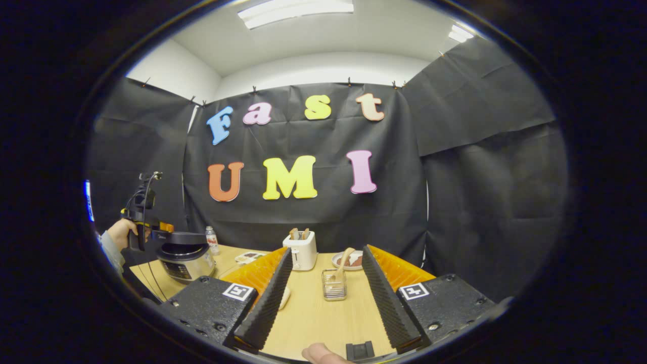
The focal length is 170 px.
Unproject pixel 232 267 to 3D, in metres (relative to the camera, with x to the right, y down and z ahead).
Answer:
(-0.447, 0.445, 0.590)

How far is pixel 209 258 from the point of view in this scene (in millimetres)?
462

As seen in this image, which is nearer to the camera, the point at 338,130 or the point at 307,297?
the point at 307,297

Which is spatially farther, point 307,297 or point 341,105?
point 341,105

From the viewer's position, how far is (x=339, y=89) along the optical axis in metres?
1.135

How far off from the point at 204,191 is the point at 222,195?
150 mm

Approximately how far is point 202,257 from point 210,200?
2.111 feet

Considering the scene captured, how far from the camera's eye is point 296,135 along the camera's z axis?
107.3cm

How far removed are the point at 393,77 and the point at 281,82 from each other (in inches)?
42.28

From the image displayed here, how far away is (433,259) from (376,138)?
41.00 inches

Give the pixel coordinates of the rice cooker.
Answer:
[182,258]

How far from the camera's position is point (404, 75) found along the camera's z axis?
1177mm

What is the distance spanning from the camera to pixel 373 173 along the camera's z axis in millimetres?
997

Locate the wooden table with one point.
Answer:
(313, 318)

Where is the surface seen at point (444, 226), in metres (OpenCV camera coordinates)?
(0.744, 0.294, 0.787)

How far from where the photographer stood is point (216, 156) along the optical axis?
96.4 centimetres

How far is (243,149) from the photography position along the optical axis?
1011 millimetres

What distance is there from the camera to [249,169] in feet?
3.309

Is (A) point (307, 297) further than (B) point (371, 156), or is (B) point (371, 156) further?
(B) point (371, 156)
